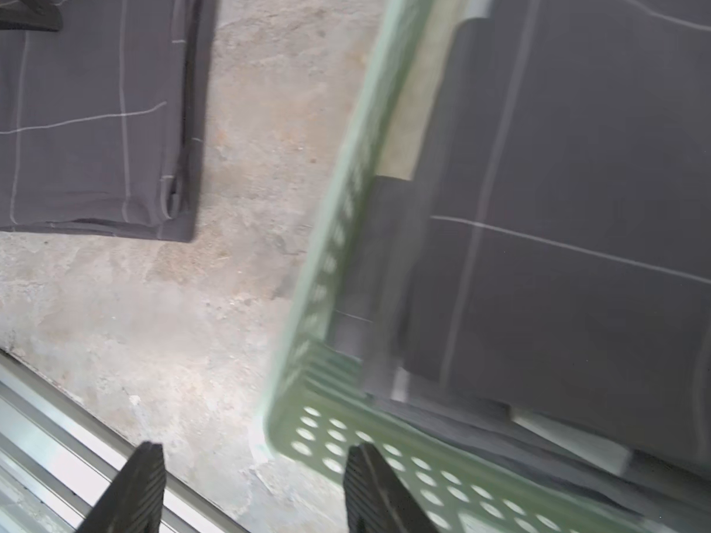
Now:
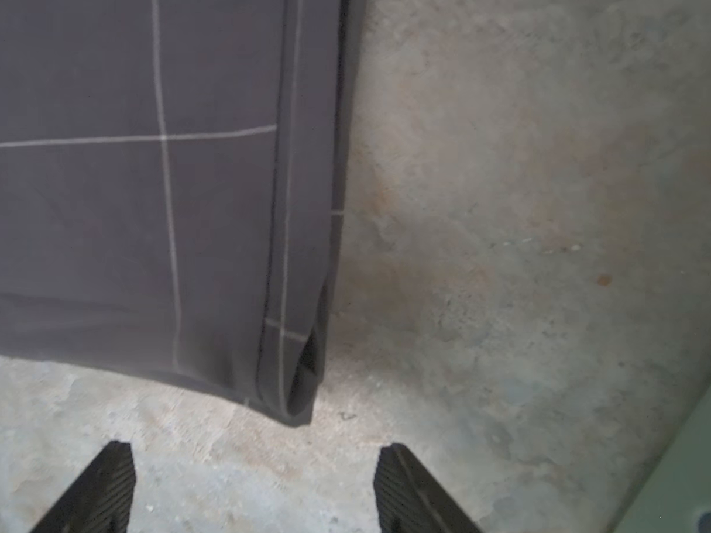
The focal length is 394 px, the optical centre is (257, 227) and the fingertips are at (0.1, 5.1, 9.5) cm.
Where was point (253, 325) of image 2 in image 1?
[155, 184]
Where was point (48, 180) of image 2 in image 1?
[72, 141]
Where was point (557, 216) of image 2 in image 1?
[291, 136]
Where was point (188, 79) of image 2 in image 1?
[134, 93]
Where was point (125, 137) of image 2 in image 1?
[106, 115]
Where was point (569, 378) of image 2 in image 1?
[306, 208]
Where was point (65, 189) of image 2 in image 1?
[79, 144]
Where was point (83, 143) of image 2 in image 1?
[89, 123]
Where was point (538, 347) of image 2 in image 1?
[291, 196]
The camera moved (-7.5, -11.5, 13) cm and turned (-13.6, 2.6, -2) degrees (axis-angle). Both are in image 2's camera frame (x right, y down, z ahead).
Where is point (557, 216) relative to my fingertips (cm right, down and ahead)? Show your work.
Same point in image 1: (291, 136)
Lens distortion: small
Without the rotation = (291, 136) rotated by (13.6, -2.6, 2) degrees = (280, 31)
Shift in x = 280 - 557 = -277 px
Pixels from centre = 280 - 257 = 23 px
Depth = (focal length * move right - pixels from centre * move ahead) / shift = (394 * (-7.5) - 23 * 13) / (-277) = (-2955 - 299) / (-277) = -3254 / (-277) = 11.7 cm
Right of the camera = (x - centre x) * depth / focal length = (557 - 257) * 11.7 / 394 = 8.9 cm
Down from the camera = (y - centre y) * depth / focal length = (216 - 227) * 11.7 / 394 = -0.3 cm
Offset = (right, down, depth) - fingertips = (8.9, -0.3, 11.7) - (0.1, 5.1, 9.5) = (8.8, -5.4, 2.2) cm
Between the fingers? no
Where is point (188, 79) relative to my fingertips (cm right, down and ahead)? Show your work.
Same point in image 1: (134, 93)
Lens distortion: small, but non-square pixels can throw off triangulation
Depth by eye ~ 12.1 cm
Right of the camera ~ -2.1 cm
Down from the camera ~ -4.3 cm
Offset = (right, down, depth) - fingertips = (-2.1, -4.3, 12.1) - (0.1, 5.1, 9.5) = (-2.2, -9.4, 2.6) cm
Between the fingers? no
